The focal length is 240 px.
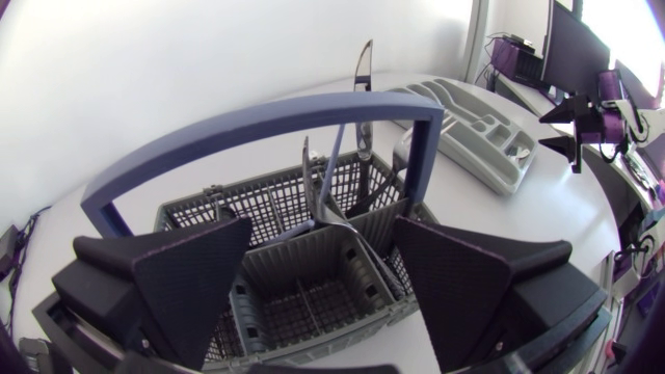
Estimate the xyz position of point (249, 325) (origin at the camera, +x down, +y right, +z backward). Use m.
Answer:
(0.109, -0.051, -0.133)

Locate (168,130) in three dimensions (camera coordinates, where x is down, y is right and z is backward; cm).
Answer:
(-9.6, -37.8, -48.5)

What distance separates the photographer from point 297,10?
510 mm

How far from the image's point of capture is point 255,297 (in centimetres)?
18.2

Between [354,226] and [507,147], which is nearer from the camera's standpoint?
[354,226]

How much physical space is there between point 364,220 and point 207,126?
0.137 meters

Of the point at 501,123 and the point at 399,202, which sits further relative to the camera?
the point at 501,123

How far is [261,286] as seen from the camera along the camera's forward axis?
19.3 cm

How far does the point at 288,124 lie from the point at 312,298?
7.88 inches

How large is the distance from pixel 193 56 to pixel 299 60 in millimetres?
289

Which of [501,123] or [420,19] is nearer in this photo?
[501,123]

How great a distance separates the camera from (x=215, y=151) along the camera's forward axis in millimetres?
87

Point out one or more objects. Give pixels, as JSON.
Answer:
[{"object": "smooth blue hoop handle", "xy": [260, 126]}]

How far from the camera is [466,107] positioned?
1.850 feet

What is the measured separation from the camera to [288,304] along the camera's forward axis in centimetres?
21.7

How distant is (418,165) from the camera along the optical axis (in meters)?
0.155

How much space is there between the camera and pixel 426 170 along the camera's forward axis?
0.156m

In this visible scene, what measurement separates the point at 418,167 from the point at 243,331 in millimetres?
166
